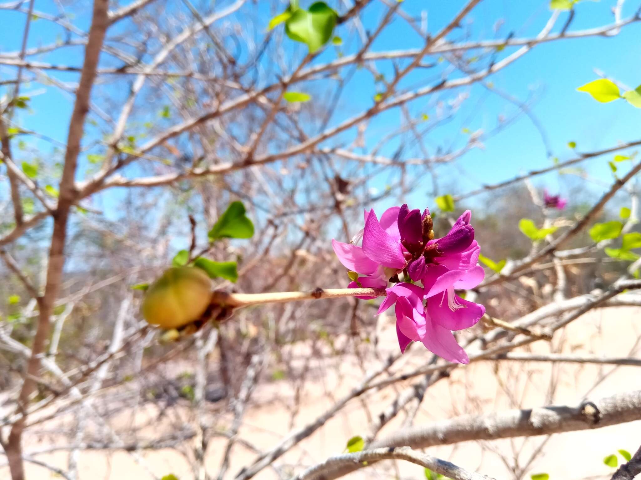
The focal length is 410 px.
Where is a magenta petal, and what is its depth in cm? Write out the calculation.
Location: (381, 245)
Edge pixels: (365, 222), (398, 268)
Apparent span = √((398 − 365)² + (268 − 222)²) = 57 px
Real span ≈ 1.9 cm
Distance from the camera = focal length × real span ÷ apparent span = 410 × 1.9 ÷ 57 = 13.7 cm
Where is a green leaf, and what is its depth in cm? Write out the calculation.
Location: (218, 268)
Edge pixels: (193, 261), (238, 274)
Apparent span = √((238 − 193)² + (274 − 261)²) = 47 px
Real span ≈ 1.8 cm
Distance from the camera = focal length × real span ÷ apparent span = 410 × 1.8 ÷ 47 = 15.7 cm
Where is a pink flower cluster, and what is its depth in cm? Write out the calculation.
Location: (420, 275)
Edge pixels: (368, 211), (469, 361)
Apparent span = √((469 − 368)² + (361 − 211)²) = 181 px
Real span ≈ 6.2 cm
Distance from the camera = focal length × real span ÷ apparent span = 410 × 6.2 ÷ 181 = 14.0 cm
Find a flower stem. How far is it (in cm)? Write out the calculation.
Location: (289, 296)
Edge pixels: (211, 300), (384, 291)
Apparent span = √((384 − 211)² + (300 − 291)²) = 173 px
Real span ≈ 4.5 cm
Distance from the camera = focal length × real span ÷ apparent span = 410 × 4.5 ÷ 173 = 10.7 cm
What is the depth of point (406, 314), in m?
0.13
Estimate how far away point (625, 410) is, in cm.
16.5
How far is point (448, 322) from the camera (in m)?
0.14
